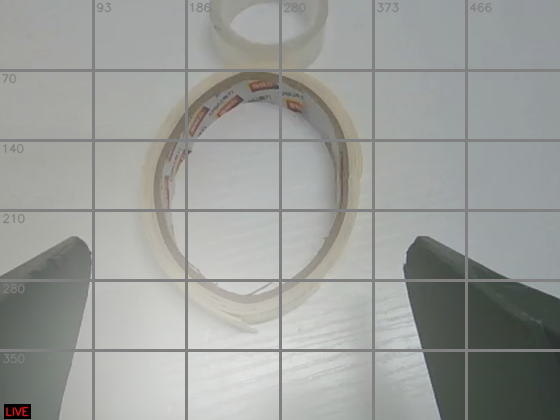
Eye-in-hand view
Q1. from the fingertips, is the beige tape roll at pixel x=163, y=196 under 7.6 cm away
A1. yes

